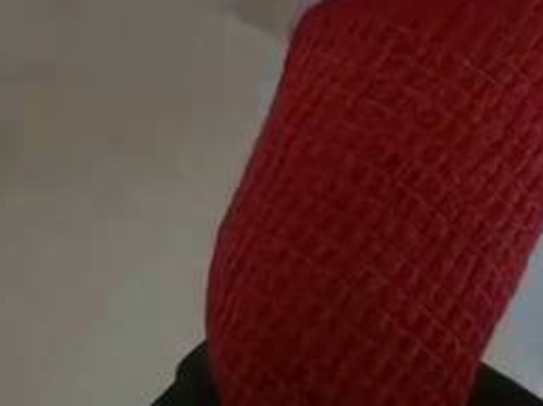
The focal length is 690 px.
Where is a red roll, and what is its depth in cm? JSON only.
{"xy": [453, 72], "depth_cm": 7.1}
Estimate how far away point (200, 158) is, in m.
0.200
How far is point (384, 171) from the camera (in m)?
0.071
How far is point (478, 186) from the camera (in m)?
0.070
